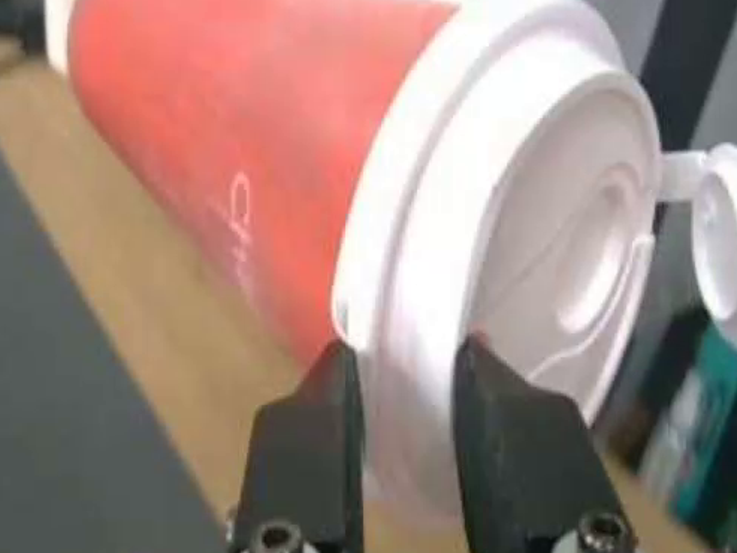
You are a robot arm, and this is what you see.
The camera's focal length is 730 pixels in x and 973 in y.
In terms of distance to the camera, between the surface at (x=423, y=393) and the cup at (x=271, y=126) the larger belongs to the cup at (x=271, y=126).
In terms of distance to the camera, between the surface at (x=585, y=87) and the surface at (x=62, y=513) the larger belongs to the surface at (x=62, y=513).
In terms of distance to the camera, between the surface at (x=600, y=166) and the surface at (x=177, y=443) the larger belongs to the surface at (x=177, y=443).
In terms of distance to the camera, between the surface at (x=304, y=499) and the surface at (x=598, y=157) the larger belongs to the surface at (x=598, y=157).
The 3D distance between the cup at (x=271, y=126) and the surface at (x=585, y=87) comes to 66 millimetres.
